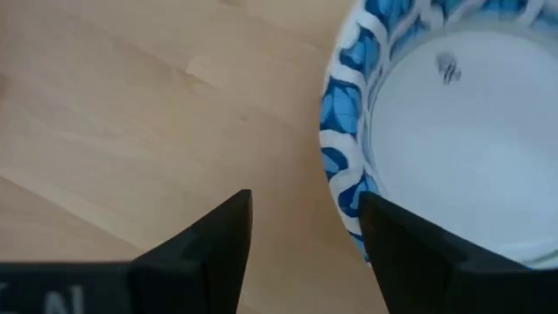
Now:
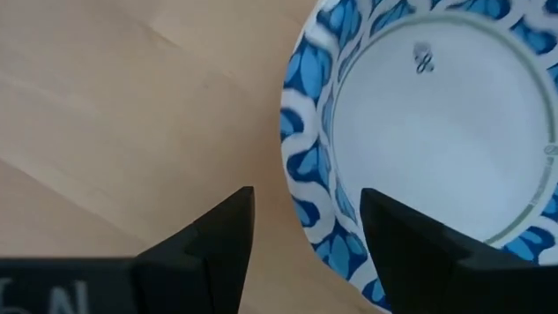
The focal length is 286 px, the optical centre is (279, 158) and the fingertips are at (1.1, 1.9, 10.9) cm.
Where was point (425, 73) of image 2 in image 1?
[453, 82]
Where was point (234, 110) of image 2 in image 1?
[273, 141]
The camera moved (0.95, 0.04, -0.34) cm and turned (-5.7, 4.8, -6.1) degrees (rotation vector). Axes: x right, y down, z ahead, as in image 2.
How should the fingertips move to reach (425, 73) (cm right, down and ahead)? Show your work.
Match in image 1: (453, 82)
Lens distortion: small
With the camera's turn undone = (453, 82) rotated by (5.7, -4.8, 6.1) degrees = (434, 73)
Parallax in x = 434 - 425 = 9 px, too small to triangulate
Estimated depth ≈ 14.1 cm
Right of the camera = (x - centre x) · depth / focal length = (425 - 279) · 14.1 / 286 = 7.2 cm
Down from the camera = (y - centre y) · depth / focal length = (73 - 158) · 14.1 / 286 = -4.2 cm
Offset = (right, down, depth) - fingertips = (7.2, -4.2, 14.1) - (1.1, 1.9, 10.9) = (6.1, -6.1, 3.2) cm
Is that point where the fingertips would close? no
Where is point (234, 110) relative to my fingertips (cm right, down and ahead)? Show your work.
Match in image 1: (273, 141)
Lens distortion: small
With the camera's turn undone = (273, 141) rotated by (5.7, -4.8, 6.1) degrees = (252, 110)
Parallax in x = 252 - 234 = 18 px
Pixels from centre = 252 - 279 = -27 px
Depth = (focal length · move right - pixels from centre · move ahead) / parallax = (286 · 0.95 - (-27) · (-0.34)) / 18 = (271.7 - 9.18) / 18 = 262.52 / 18 = 14.6 cm
Right of the camera = (x - centre x) · depth / focal length = (234 - 279) · 14.6 / 286 = -2.3 cm
Down from the camera = (y - centre y) · depth / focal length = (110 - 158) · 14.6 / 286 = -2.5 cm
Offset = (right, down, depth) - fingertips = (-2.3, -2.5, 14.6) - (1.1, 1.9, 10.9) = (-3.4, -4.4, 3.7) cm
Is that point where the fingertips would close? no
